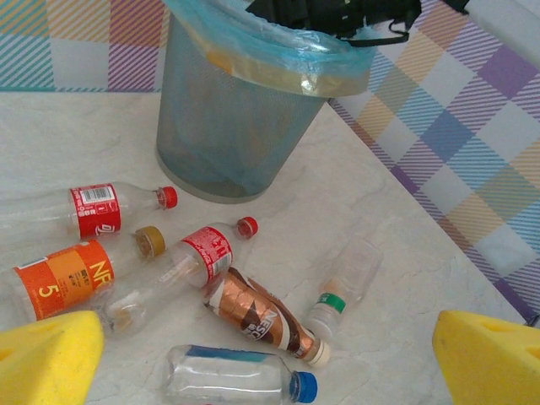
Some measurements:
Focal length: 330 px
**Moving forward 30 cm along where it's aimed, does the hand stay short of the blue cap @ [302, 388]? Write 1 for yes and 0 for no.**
0

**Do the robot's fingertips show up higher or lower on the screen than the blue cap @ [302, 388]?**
higher

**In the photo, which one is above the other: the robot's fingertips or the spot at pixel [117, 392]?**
the robot's fingertips

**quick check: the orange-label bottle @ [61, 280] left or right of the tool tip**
left

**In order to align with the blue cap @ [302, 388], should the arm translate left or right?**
right

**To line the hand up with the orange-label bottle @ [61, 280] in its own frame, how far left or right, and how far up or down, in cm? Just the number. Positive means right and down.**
(-19.5, 13.1)

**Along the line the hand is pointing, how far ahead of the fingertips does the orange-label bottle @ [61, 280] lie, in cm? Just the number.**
18.2

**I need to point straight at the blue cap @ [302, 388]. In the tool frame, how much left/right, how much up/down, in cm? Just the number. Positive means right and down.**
(4.0, 26.1)

